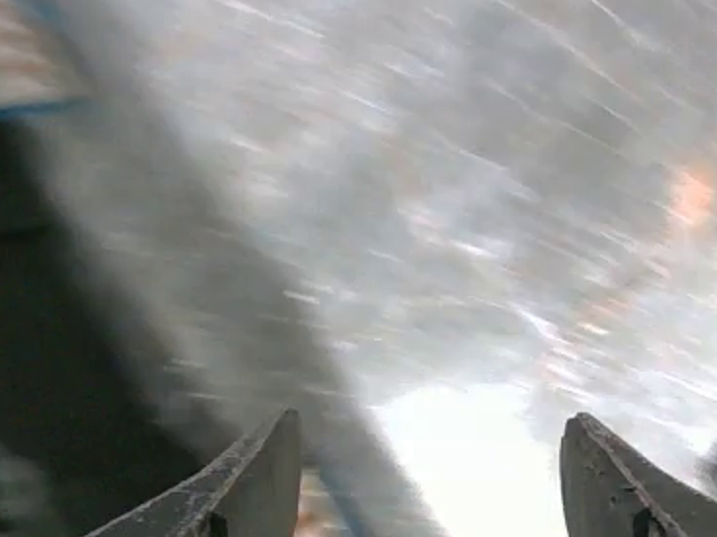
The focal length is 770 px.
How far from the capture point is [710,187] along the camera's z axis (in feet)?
0.74

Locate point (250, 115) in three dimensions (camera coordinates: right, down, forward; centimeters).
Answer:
(-3.7, -5.3, 27.9)

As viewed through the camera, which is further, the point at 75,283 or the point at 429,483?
the point at 75,283

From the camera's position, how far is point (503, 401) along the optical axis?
0.25 m

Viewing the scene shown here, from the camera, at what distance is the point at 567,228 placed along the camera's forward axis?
0.792 ft

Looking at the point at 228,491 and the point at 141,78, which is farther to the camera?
the point at 141,78

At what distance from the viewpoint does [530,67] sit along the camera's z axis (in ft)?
0.80

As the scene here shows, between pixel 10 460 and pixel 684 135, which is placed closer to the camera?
pixel 10 460

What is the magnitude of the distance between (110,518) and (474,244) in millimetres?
138

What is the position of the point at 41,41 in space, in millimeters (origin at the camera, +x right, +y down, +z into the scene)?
(-116, -83, 303)

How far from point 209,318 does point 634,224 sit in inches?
6.15

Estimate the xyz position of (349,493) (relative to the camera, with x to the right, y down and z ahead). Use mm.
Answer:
(-3, 83, 277)

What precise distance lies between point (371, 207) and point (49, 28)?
0.469ft

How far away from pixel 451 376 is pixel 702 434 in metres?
0.09

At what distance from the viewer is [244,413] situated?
29.0 centimetres

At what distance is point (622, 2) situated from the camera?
23.1 cm

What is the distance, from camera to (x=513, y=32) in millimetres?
244

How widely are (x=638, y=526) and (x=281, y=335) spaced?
7.95 inches

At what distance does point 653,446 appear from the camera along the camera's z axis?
9.29 inches

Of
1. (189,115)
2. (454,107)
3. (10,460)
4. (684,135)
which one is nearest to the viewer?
(10,460)

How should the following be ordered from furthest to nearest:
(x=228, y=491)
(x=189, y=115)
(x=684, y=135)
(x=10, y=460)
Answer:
(x=189, y=115) → (x=684, y=135) → (x=10, y=460) → (x=228, y=491)

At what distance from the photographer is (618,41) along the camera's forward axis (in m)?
0.23

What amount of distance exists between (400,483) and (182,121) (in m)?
0.15
